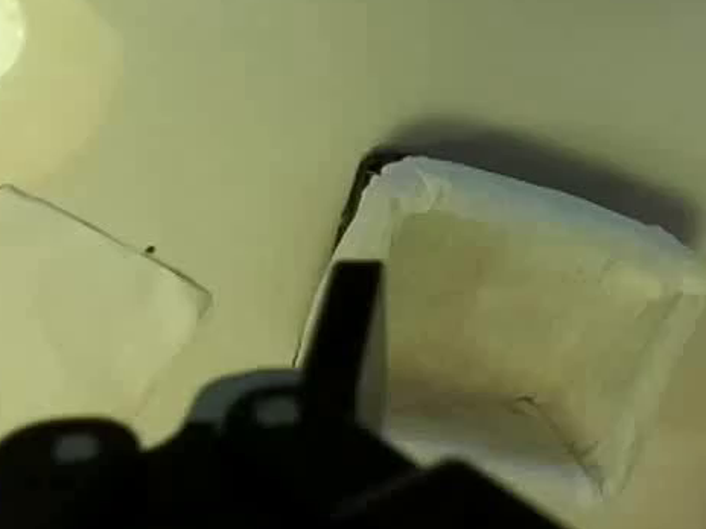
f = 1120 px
camera-to-surface at (333, 55) distance (cm): 56.5
the surface at (26, 55) range from camera (cm): 54.0
the surface at (445, 61) camera distance (cm): 57.7
